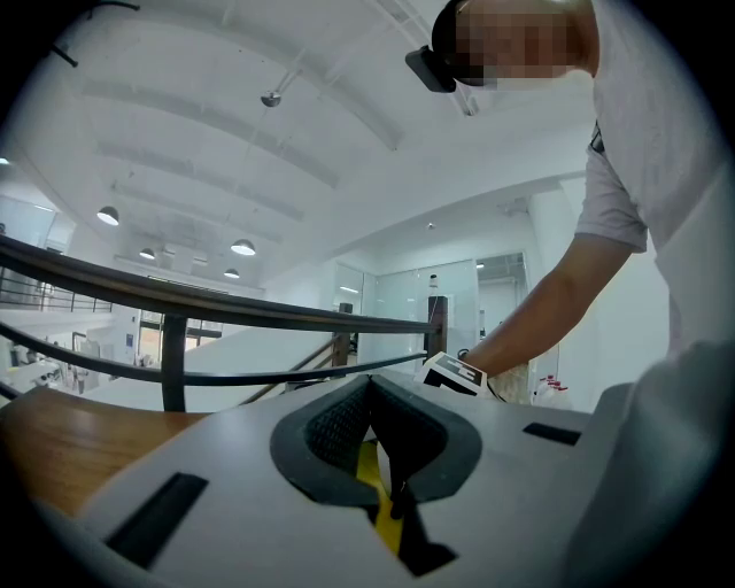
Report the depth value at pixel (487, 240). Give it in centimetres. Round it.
Roughly 343 cm.
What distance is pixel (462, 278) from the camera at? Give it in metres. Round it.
Its depth is about 3.78 m.
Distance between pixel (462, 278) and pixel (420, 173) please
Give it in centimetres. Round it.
My estimate is 255 cm.
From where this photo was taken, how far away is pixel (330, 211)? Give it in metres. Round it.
Roughly 3.75 m.
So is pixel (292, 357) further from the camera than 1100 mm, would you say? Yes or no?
yes
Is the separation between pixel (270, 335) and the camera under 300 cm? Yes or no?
yes
